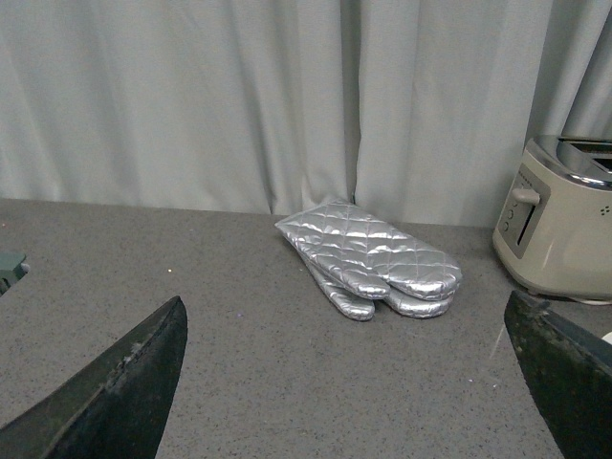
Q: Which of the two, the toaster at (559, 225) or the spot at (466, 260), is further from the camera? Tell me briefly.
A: The spot at (466, 260) is further.
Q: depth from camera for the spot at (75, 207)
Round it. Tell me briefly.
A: Close to 70 centimetres.
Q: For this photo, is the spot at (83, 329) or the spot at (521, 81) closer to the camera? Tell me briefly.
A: I'd say the spot at (83, 329).
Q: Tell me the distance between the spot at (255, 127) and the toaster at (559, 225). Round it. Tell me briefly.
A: Estimated: 46 centimetres.
